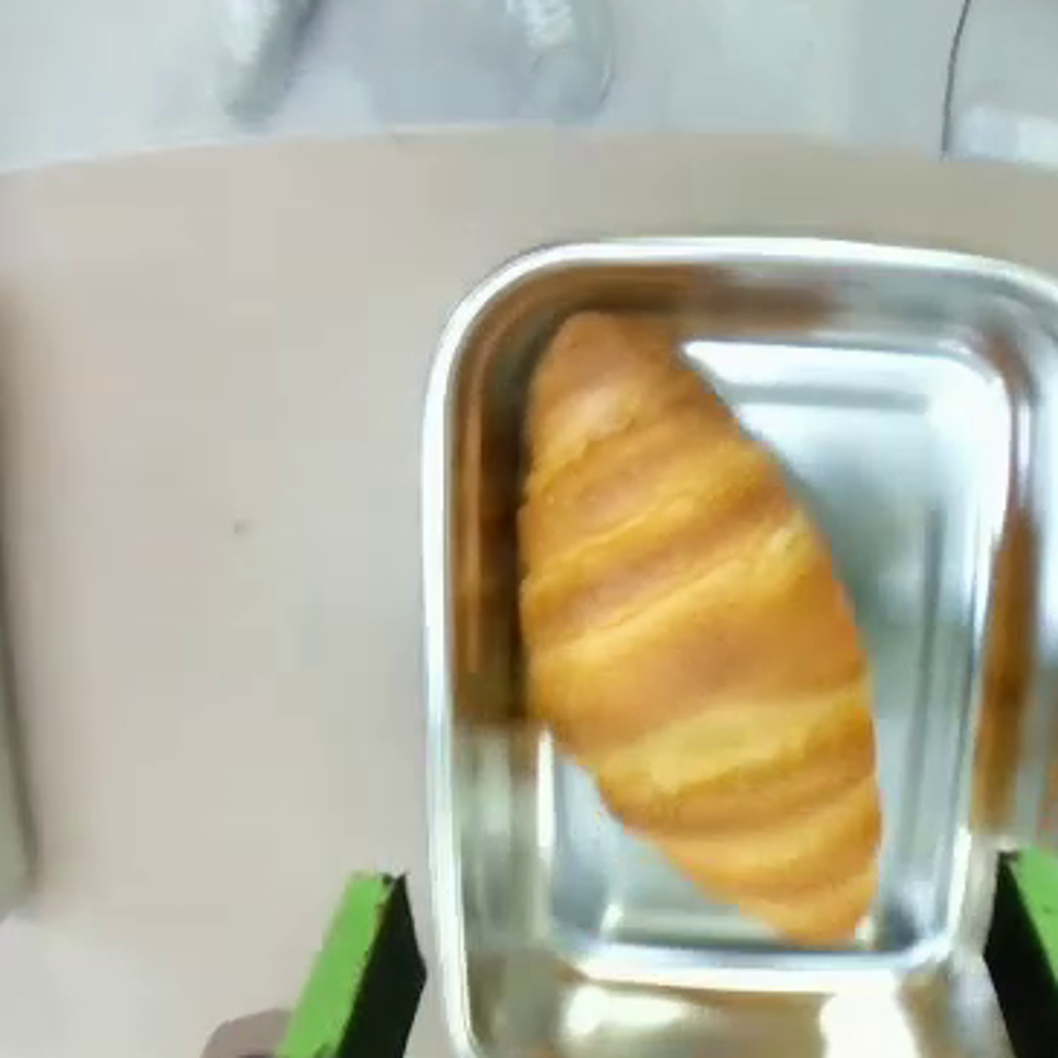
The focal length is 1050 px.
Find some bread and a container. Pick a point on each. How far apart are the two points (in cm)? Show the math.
Bread: pixel (694, 659), depth ≈ 19.5 cm
Container: pixel (940, 398), depth ≈ 22.7 cm
Difference in the image plane ≈ 8.1 cm
Depth difference = 22.7 − 19.5 = 3.2 cm
Straight-line distance = √(difference in the image plane² + depth difference²) = √(8.1² + 3.2²) = 8.7 cm
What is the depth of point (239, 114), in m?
1.03
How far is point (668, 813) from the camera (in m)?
0.21
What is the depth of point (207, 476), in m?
0.24
